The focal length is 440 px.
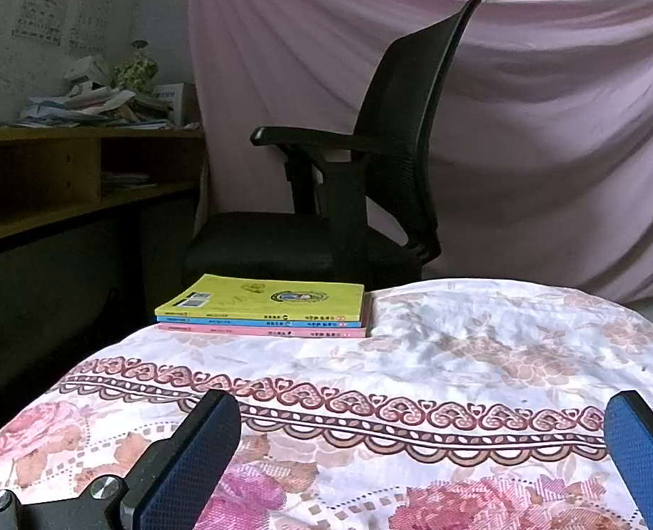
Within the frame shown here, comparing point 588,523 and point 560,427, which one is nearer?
point 588,523

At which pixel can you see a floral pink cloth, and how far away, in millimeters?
(415,473), 214 millimeters

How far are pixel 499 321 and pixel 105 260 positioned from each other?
121.8 centimetres

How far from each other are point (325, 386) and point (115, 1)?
1375 mm

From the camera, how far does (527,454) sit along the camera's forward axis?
215 millimetres

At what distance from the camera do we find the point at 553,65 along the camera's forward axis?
1016mm

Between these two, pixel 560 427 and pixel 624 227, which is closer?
pixel 560 427

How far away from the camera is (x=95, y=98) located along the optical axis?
94.1 centimetres

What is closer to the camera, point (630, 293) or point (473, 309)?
point (473, 309)

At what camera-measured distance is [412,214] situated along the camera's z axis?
0.868 meters

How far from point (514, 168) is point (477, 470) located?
3.445 ft

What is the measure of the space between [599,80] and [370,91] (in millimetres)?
681

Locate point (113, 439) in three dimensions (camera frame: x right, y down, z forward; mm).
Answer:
(-133, 101, 228)

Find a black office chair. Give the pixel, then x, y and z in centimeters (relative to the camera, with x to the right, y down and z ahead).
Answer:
(359, 187), at (4.6, -11.2, 62.8)

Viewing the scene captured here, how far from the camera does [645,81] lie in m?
0.976

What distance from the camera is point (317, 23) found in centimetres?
107.4

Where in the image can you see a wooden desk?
(9,187)

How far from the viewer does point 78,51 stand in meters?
0.996

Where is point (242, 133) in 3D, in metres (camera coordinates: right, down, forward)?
(-0.235, -0.346, 1.127)

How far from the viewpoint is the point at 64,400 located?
0.884ft
